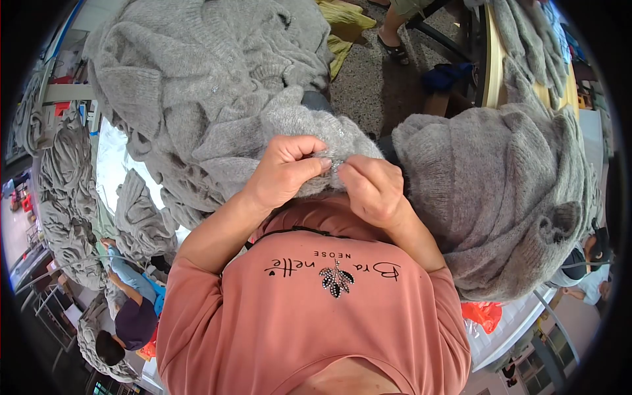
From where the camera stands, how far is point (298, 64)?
44.3cm

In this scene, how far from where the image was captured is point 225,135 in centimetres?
34.7

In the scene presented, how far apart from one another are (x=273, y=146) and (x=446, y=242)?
35.9 cm

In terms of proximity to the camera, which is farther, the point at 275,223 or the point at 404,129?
the point at 404,129

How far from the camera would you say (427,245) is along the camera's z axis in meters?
0.272

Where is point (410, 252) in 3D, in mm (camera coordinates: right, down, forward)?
(143, 73, 264)

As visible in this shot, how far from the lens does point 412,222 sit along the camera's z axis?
258 millimetres

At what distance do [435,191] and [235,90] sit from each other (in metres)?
0.417

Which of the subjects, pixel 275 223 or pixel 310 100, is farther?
pixel 310 100

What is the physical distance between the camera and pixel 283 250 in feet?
0.736

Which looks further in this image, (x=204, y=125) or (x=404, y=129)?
(x=404, y=129)

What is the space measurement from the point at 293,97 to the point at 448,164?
0.330 metres

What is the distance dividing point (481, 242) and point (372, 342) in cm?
25.2

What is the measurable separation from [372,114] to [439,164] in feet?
2.428

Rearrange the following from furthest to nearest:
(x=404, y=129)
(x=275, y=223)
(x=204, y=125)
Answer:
(x=404, y=129)
(x=204, y=125)
(x=275, y=223)

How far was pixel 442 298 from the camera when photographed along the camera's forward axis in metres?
0.220

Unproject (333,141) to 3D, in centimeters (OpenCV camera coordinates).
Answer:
(2.9, -8.3, 26.8)

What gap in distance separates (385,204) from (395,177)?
35mm

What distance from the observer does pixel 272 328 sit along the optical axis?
0.518 feet

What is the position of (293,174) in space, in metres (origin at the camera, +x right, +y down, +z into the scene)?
(-0.018, -0.028, 0.198)

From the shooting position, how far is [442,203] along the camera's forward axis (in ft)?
0.965

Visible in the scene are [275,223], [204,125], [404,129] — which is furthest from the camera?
[404,129]

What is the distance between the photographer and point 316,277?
0.677ft
